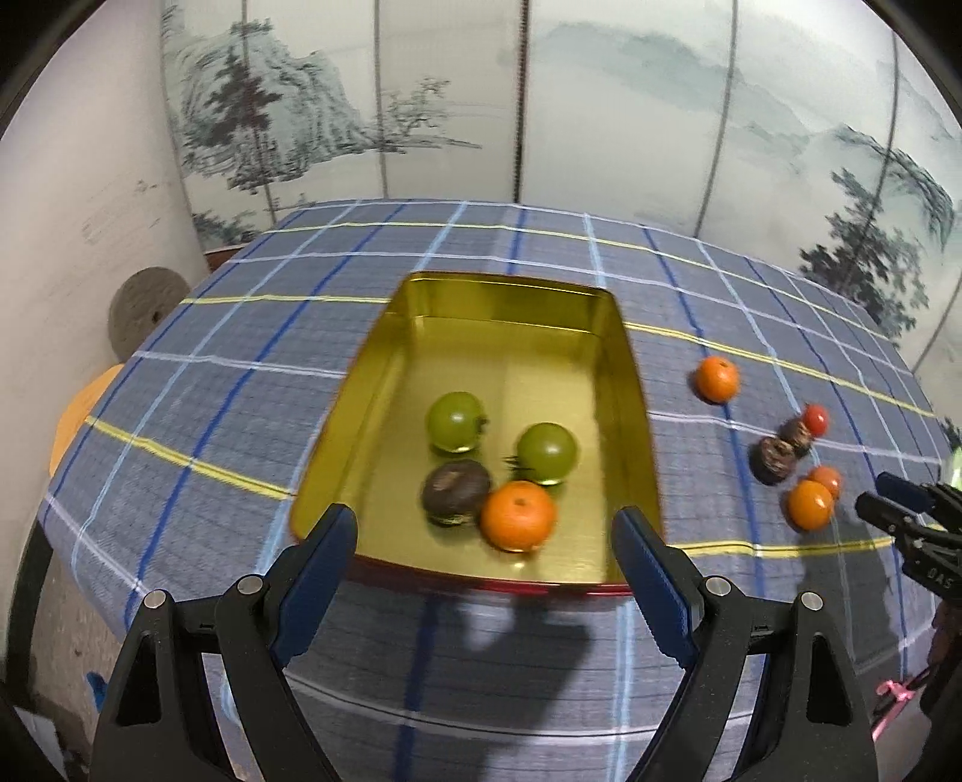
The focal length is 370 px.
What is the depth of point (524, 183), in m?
0.815
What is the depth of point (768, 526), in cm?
19.4
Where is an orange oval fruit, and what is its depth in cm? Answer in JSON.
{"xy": [519, 514], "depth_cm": 17.8}
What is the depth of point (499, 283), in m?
0.296
